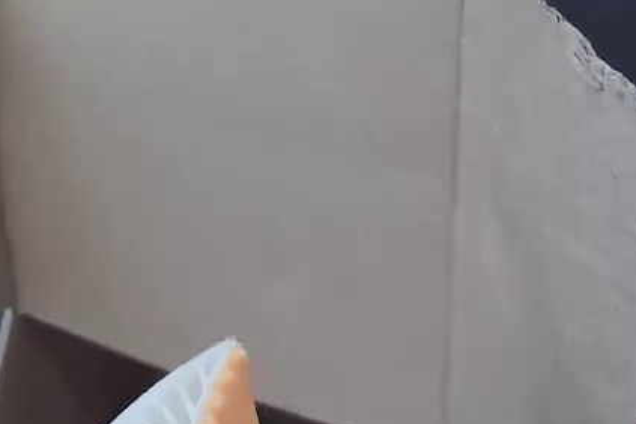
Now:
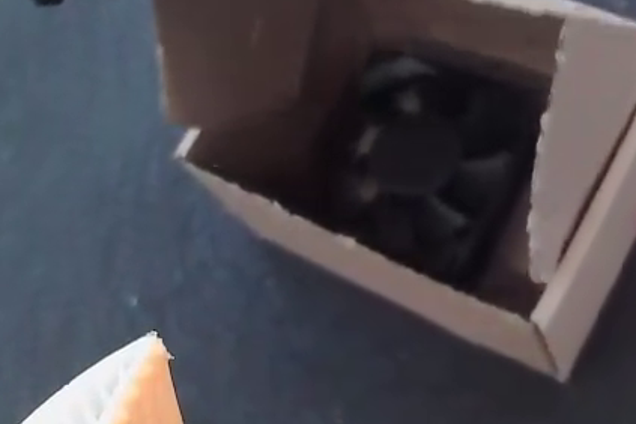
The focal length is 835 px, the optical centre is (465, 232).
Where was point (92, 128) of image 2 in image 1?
out of view
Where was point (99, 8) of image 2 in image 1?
out of view
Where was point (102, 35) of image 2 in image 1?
out of view
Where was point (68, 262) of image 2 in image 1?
out of view
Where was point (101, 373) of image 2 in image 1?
on the gripper
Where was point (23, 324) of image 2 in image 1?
out of view
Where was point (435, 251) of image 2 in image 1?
out of view
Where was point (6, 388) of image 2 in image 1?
out of view
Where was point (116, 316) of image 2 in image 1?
out of view
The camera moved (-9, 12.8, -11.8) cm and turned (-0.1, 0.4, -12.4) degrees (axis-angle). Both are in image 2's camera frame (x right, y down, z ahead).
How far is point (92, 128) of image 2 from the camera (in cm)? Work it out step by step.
Match in image 1: out of view, so can't triangulate
Estimated depth ≈ 46.6 cm
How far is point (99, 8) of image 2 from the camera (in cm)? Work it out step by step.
Match in image 1: out of view, so can't triangulate
Estimated depth ≈ 51.1 cm
